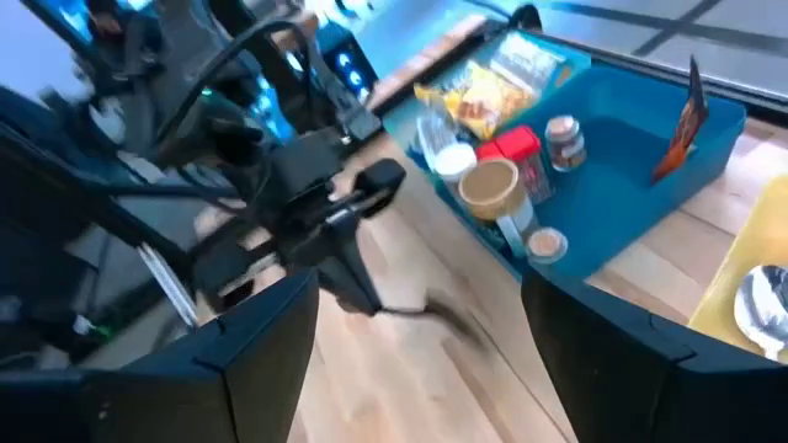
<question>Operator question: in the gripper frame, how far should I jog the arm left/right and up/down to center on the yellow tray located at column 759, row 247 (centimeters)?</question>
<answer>right: 30.2; down: 8.6</answer>
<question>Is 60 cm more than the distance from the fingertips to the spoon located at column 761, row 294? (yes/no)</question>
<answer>Yes.</answer>
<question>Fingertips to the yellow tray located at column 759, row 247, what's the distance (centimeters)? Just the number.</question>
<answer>38.0</answer>
